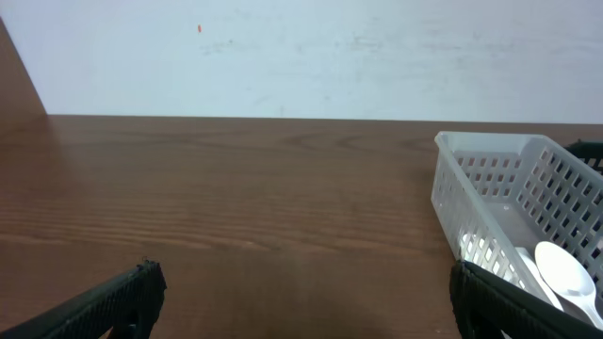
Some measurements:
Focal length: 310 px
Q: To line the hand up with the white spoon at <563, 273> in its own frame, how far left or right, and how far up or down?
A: Move the gripper 9.6 inches to the right and 5.5 inches down.
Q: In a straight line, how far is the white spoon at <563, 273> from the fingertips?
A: My estimate: 12.4 inches.
